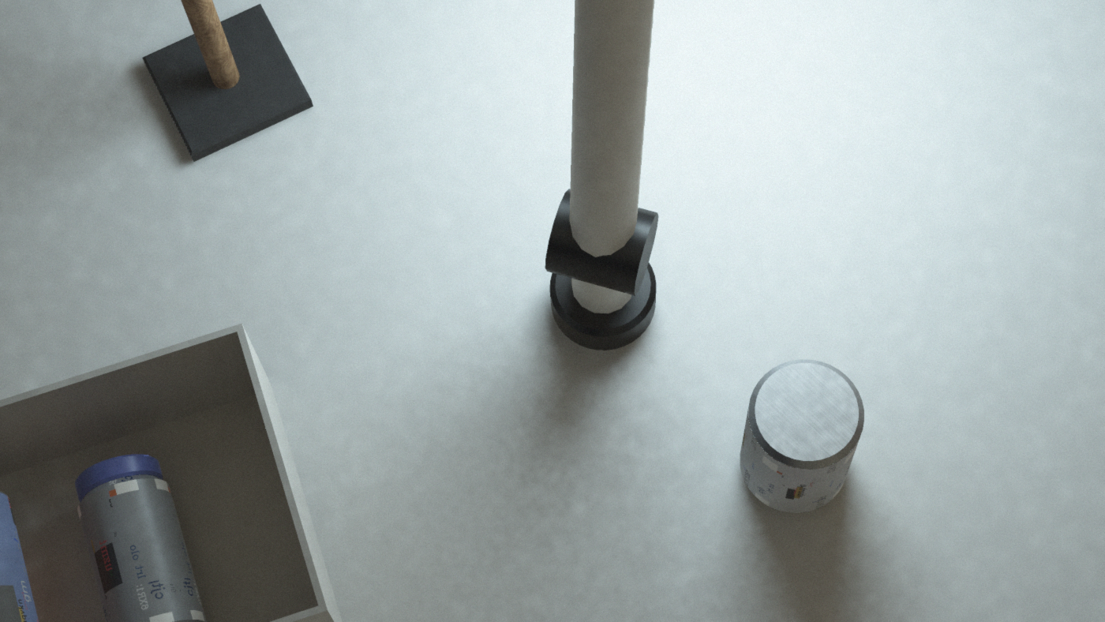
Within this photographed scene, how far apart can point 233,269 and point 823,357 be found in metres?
0.426

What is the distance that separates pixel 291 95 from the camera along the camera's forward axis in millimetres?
1513

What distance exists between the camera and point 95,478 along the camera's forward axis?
4.466 feet

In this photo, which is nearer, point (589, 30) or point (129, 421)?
point (589, 30)

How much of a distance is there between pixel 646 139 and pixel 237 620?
453 mm

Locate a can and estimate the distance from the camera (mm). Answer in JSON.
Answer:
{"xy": [800, 435], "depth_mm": 1306}

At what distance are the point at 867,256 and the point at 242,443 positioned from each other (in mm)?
460

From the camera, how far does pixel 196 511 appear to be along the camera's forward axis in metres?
1.411

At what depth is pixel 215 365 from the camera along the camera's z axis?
4.498ft

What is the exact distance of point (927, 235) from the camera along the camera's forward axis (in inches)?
57.98

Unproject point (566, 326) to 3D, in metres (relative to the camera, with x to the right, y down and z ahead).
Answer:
(0.010, 0.011, 1.430)

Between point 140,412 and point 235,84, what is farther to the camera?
point 235,84

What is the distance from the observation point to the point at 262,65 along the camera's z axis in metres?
1.523

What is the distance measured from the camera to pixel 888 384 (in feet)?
4.700

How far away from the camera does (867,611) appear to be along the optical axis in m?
1.374

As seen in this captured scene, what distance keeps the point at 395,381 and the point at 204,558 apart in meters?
0.179

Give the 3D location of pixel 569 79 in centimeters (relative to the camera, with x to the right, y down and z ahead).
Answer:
(1.3, -17.2, 152.8)

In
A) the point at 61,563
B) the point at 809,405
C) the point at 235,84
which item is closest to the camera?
the point at 809,405
